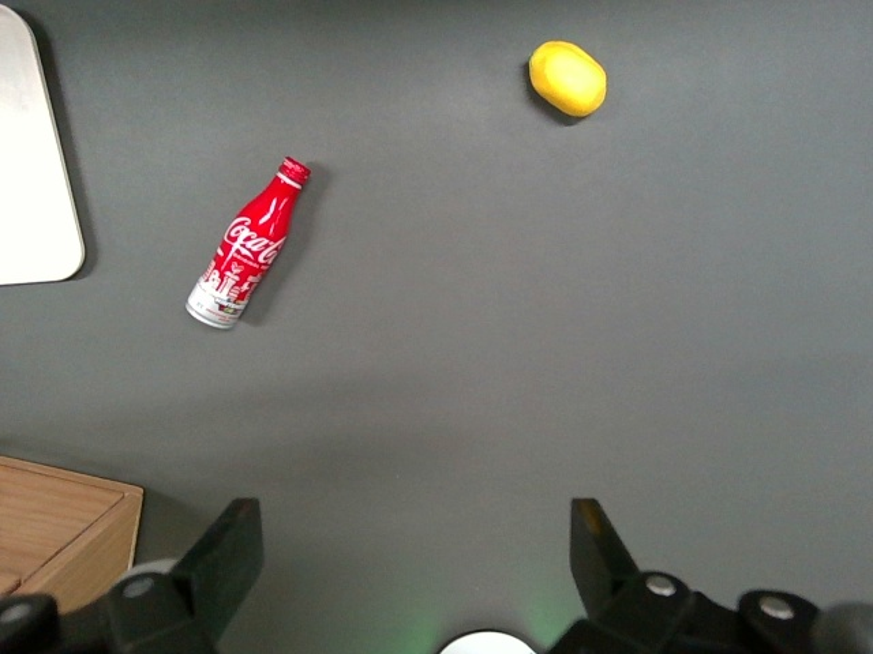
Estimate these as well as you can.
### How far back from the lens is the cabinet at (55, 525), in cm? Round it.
roughly 53 centimetres

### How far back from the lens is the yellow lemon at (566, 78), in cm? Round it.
roughly 49 centimetres

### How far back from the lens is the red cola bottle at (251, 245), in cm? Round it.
roughly 53 centimetres

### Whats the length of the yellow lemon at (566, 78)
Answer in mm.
roughly 83 millimetres

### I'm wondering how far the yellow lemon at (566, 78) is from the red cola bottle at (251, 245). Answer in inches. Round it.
roughly 14 inches

